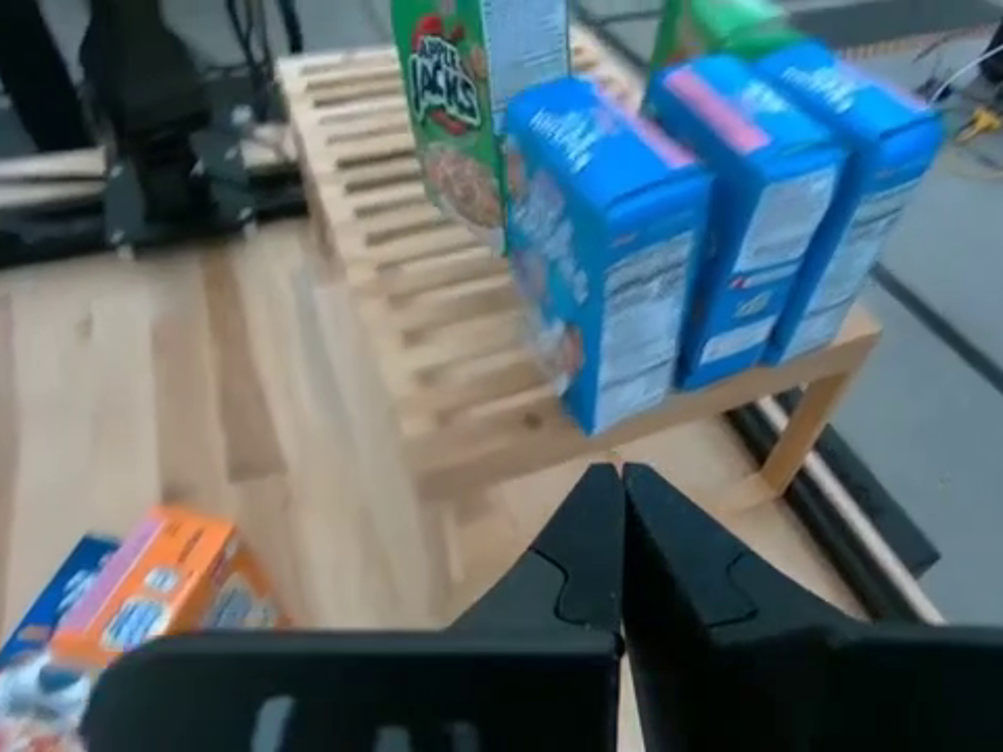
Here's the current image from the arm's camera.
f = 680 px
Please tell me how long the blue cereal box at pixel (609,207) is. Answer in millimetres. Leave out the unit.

130

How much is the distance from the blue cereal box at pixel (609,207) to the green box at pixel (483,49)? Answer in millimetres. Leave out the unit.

90

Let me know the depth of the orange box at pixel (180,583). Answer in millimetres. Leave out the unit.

288

